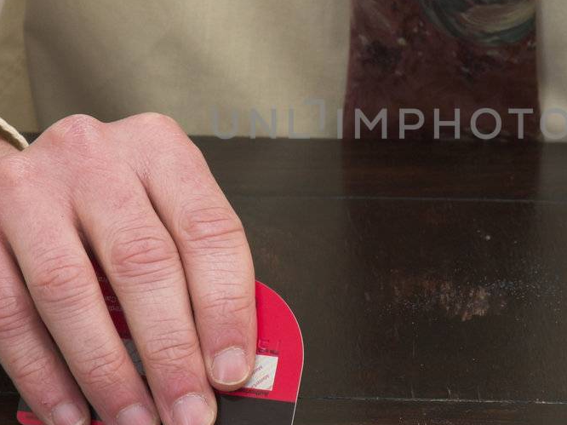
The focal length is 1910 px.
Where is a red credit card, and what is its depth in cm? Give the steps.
Position in the image: (243, 404)
Edges: (17, 404), (300, 380)
Span in the image = sqrt((300 - 17)**2 + (404 - 380)**2) = 284 px
Physical span ~ 7.9 cm
Distance = focal length * physical span / span in the image = 1910 * 7.9 / 284 = 53.1 cm
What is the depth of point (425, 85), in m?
0.797
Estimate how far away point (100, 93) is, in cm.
83.7
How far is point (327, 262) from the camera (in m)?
0.623
